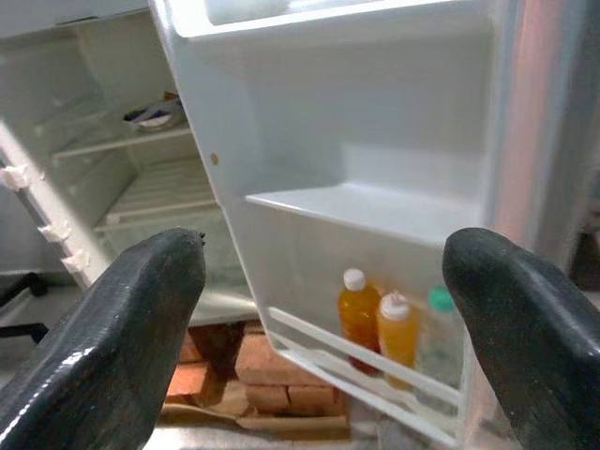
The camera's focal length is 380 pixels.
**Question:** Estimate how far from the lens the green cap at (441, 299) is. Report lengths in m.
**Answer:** Depth: 0.455 m.

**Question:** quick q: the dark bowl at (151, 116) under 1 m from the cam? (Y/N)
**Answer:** Y

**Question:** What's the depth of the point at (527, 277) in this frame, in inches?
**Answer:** I'd say 2.8 in.

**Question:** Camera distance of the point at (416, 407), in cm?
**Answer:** 54.5 cm, roughly.

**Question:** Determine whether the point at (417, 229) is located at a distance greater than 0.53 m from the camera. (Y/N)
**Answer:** N

